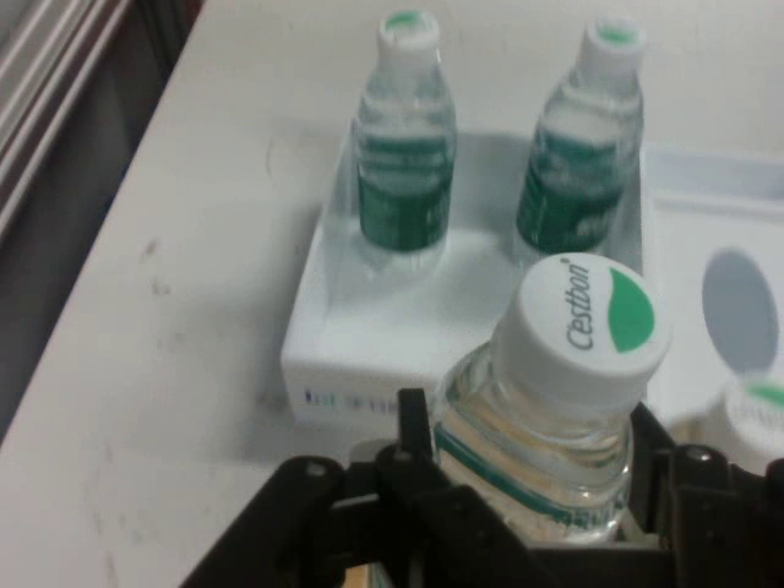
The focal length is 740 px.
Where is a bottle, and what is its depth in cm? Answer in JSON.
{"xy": [583, 159], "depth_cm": 41.8}
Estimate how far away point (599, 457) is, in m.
0.155
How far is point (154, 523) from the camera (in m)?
0.420
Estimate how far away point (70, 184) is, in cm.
87.1
